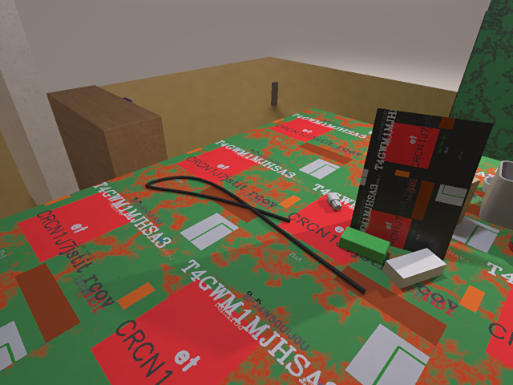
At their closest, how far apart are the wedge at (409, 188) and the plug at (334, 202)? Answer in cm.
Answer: 2.5 cm.
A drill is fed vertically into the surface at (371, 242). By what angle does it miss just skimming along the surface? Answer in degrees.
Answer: 90 deg.
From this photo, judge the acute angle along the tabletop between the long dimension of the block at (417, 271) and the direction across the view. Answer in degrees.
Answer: 21 deg.
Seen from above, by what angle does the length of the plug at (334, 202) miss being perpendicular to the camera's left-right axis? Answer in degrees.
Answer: 7 deg.
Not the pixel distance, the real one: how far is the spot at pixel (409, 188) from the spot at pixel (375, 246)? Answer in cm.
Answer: 8.6 cm.
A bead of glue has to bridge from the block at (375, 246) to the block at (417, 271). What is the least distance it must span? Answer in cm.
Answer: 1.0 cm.
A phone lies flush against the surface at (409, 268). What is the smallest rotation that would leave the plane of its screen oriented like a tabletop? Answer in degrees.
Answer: 0 deg.
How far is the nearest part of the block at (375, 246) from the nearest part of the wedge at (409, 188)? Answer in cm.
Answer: 0.4 cm.
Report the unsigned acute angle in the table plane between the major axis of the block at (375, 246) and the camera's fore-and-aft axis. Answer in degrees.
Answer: 57 deg.
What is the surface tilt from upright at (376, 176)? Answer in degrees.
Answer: 13 deg.
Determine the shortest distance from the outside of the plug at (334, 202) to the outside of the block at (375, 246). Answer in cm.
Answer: 5.8 cm.
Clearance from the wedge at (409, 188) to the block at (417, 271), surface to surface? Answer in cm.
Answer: 0.6 cm.
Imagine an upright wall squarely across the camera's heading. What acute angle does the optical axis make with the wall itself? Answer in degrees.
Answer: 57 deg.
